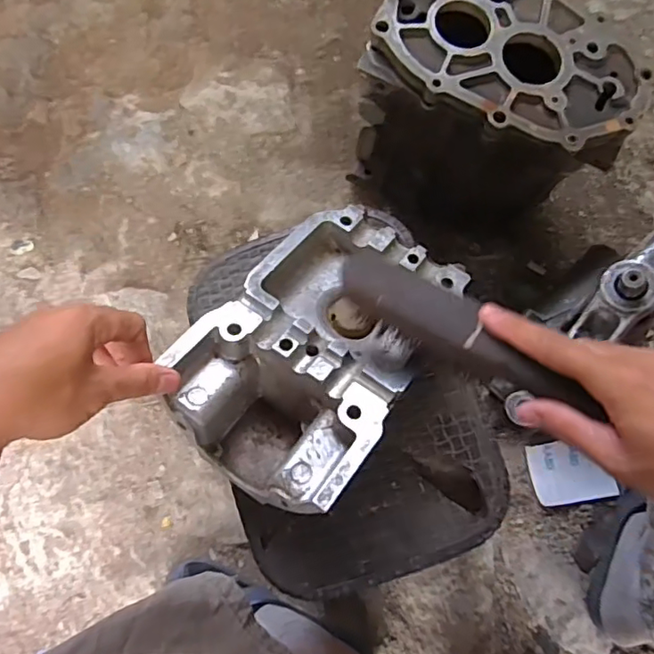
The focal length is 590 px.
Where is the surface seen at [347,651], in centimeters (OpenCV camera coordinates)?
(2.1, 33.2, 60.1)

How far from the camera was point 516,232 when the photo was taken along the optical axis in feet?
2.523

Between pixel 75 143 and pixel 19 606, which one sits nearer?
pixel 19 606

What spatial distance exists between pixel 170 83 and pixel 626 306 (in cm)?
68.4

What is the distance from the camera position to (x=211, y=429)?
402 mm

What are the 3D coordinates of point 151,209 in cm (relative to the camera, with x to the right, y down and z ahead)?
(-24.2, -16.1, 81.0)

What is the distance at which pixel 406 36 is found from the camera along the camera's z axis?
22.53 inches

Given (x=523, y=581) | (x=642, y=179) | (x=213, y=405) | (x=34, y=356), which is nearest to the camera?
(x=34, y=356)

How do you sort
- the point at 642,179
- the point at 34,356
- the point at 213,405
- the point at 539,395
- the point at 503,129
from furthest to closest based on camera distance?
the point at 642,179
the point at 503,129
the point at 213,405
the point at 539,395
the point at 34,356

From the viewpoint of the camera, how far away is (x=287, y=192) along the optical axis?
0.814 m

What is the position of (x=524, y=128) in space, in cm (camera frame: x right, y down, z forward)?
(18.7, -18.8, 55.7)

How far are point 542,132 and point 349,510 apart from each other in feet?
1.290

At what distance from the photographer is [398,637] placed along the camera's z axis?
65.7 cm

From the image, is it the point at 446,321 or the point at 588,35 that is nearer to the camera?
the point at 446,321

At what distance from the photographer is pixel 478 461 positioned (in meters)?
0.427

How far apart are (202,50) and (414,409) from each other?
0.678 meters

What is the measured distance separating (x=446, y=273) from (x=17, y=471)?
60.0cm

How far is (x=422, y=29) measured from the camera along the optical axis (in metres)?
0.576

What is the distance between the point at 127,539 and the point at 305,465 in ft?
1.418

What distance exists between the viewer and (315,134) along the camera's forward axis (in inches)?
32.08

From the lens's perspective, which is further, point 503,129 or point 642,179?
point 642,179

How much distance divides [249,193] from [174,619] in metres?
0.546

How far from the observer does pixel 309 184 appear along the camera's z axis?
0.809m
